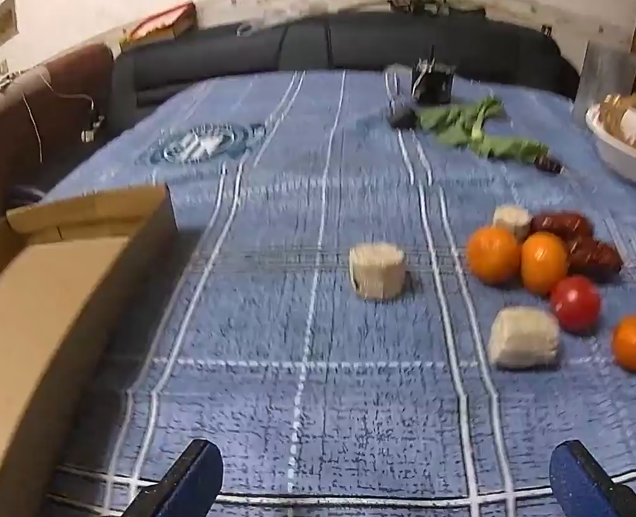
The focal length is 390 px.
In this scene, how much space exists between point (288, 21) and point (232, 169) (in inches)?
51.57

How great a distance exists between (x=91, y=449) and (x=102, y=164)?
0.513 metres

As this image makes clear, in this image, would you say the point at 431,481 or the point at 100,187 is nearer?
the point at 431,481

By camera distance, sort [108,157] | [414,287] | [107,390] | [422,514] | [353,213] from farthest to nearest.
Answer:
[108,157]
[353,213]
[414,287]
[107,390]
[422,514]

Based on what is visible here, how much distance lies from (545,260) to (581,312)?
0.038m

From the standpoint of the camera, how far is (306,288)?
0.228m

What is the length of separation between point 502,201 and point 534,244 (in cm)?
10.1

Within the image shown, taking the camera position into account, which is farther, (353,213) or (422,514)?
(353,213)

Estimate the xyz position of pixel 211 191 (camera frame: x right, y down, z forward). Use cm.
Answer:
(-10.4, -6.8, 36.8)

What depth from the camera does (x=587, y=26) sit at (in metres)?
1.086

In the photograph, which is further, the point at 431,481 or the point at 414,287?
the point at 414,287

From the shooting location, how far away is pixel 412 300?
0.688 ft

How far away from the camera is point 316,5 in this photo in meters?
1.365

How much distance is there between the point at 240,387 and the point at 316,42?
54.14 inches

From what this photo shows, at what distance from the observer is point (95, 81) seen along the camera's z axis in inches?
56.94

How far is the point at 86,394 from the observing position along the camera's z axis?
0.576 ft

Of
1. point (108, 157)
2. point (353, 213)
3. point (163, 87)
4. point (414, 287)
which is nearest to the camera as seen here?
point (414, 287)

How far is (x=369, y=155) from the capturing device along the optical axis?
1.286 ft

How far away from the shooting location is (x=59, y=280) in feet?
0.904

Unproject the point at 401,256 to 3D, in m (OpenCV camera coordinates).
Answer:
(0.046, -0.001, 0.213)

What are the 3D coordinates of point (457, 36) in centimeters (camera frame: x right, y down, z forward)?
(43.6, -80.3, 114.4)

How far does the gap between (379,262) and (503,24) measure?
142.0cm

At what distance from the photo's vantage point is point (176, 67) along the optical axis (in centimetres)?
140.4
